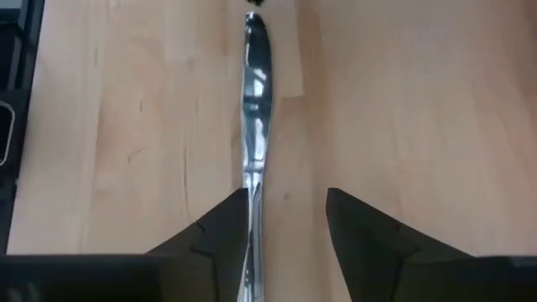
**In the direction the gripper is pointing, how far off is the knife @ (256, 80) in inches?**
3.1 inches

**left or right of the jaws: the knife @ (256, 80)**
left

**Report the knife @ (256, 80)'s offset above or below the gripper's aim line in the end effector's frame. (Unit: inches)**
up: 1.5 inches

